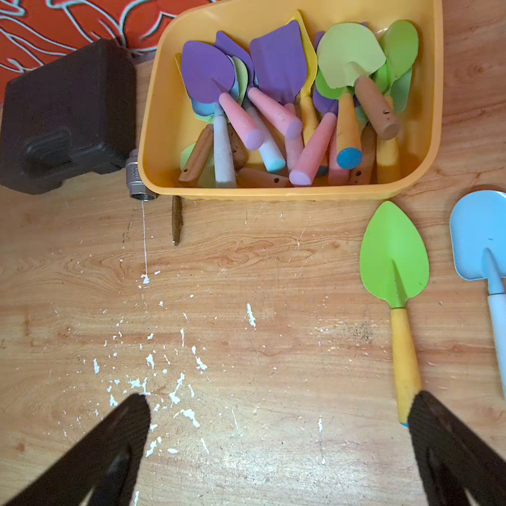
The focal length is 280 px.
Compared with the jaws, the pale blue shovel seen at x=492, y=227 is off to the right.
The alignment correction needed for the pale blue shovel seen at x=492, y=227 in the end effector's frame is 215 mm to the right and 25 mm down.
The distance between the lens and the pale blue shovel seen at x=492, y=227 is 290 mm.
